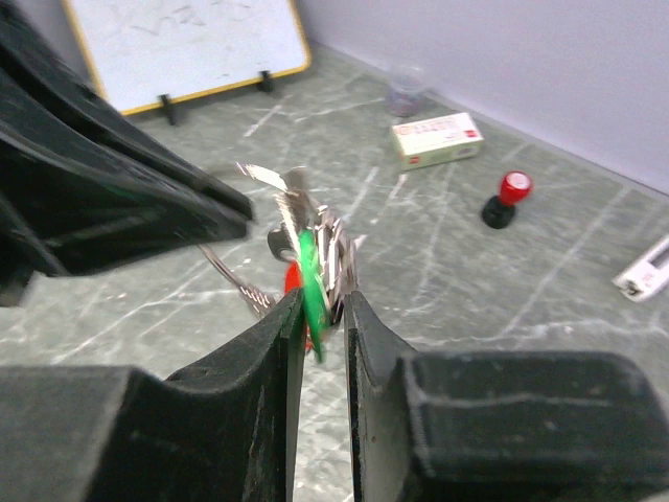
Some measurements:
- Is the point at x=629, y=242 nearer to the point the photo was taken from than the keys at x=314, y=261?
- no
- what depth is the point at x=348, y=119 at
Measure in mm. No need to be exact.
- 608 mm
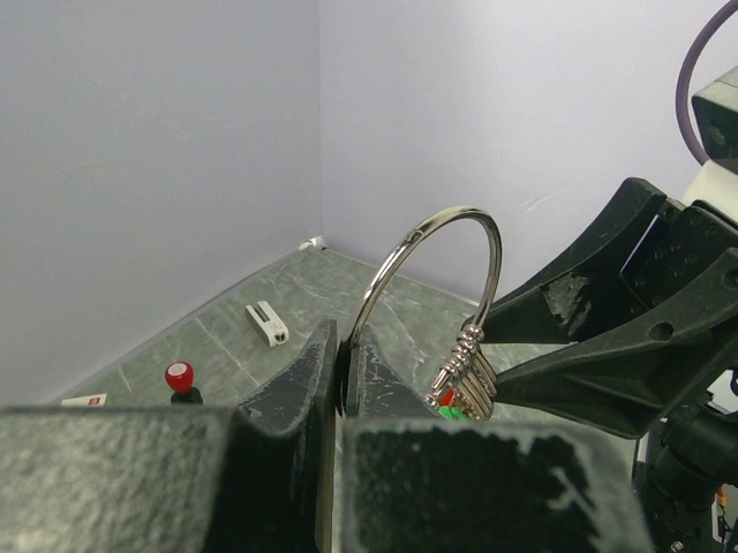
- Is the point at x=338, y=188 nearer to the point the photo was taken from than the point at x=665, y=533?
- no
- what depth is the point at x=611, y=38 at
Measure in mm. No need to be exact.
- 617 mm
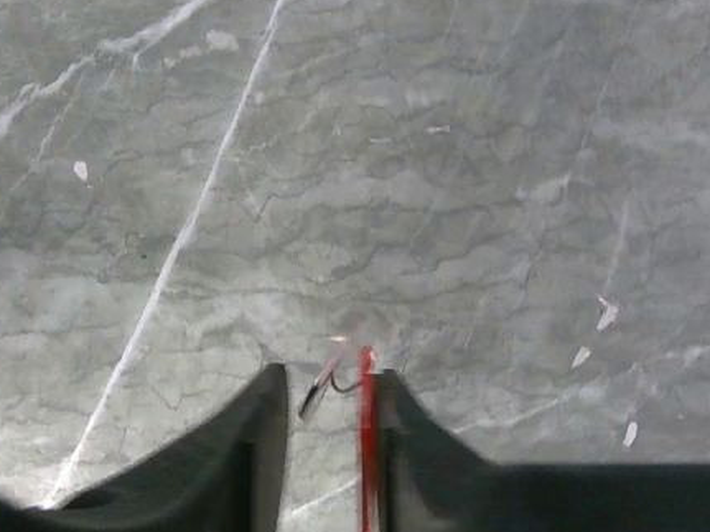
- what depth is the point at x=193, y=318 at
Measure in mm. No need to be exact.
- 192 mm
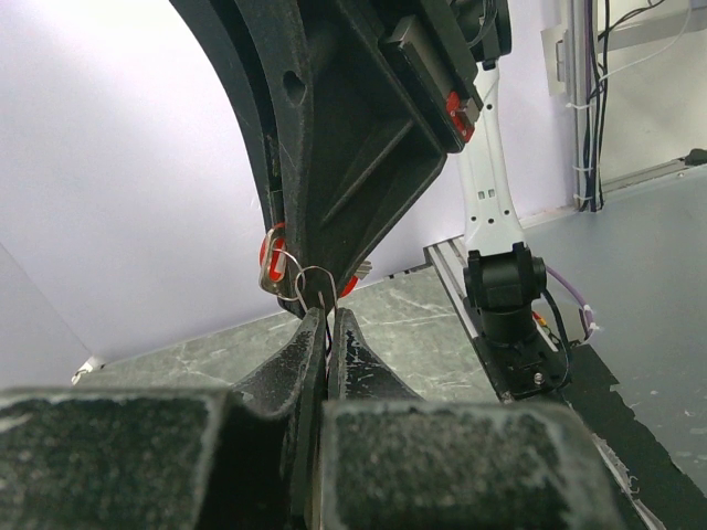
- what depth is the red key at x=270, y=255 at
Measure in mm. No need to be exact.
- 147 mm
